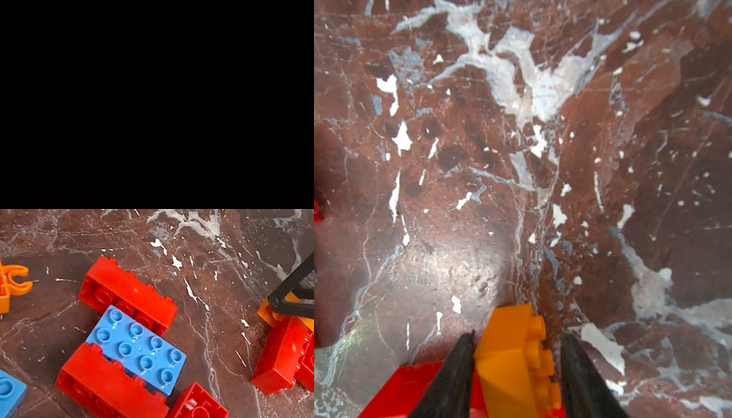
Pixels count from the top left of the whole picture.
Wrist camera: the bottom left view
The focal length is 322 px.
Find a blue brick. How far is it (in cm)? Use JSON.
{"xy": [138, 349], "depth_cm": 21.5}
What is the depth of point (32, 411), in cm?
18.7
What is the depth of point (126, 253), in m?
0.271
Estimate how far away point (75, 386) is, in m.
0.191
